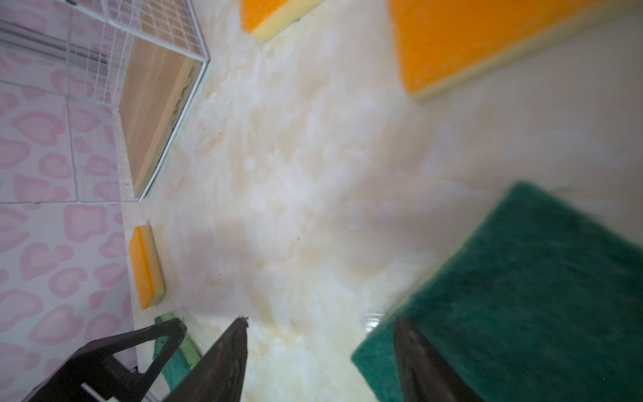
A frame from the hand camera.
Let me know the depth of the surface at 435,94.
107 millimetres
At what distance from the camera does the surface at 246,114 appear?
203 millimetres
Where along the depth axis is the surface at 149,148, counting from the camera?
334 millimetres
Depth ordering question: the surface at 317,295 in front of the surface at 506,271 relative to the camera?
no
Work out how far the surface at 214,332 is from the camera's viewpoint.
263 millimetres
the camera and the surface at 372,257 more than 300 millimetres apart?
no
